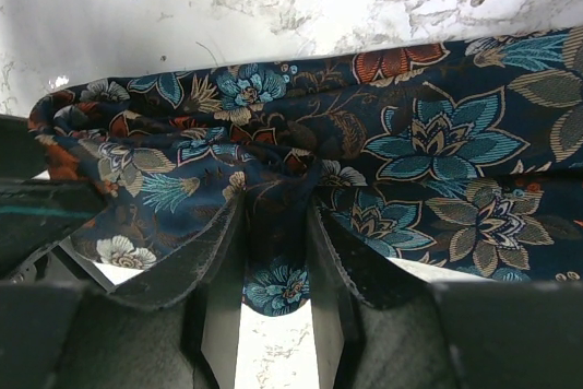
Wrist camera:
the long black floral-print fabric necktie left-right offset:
5.2 centimetres to the right.
